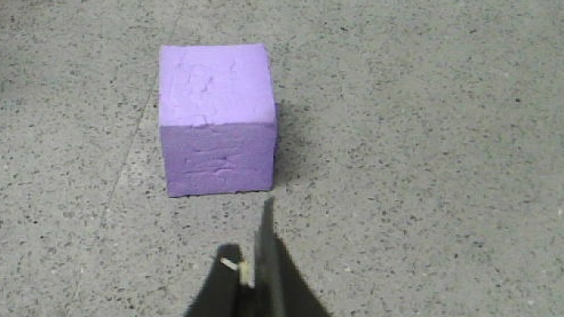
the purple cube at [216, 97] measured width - 6cm
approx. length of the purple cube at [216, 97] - 8cm
